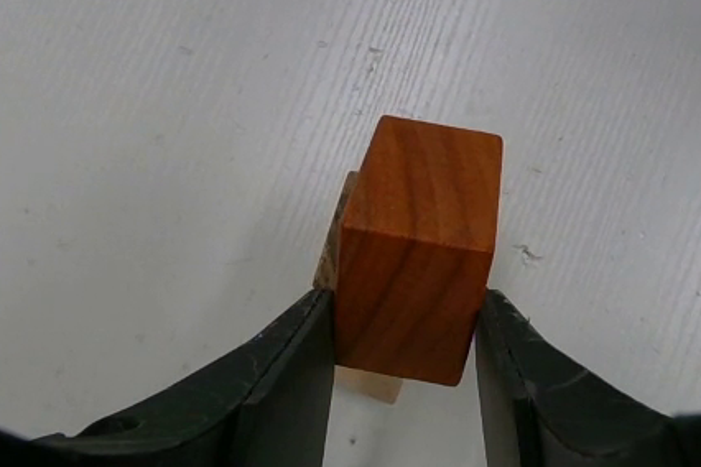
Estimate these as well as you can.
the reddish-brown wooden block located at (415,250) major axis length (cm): 6
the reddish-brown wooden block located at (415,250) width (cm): 3
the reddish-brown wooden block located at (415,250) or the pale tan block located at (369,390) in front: reddish-brown wooden block
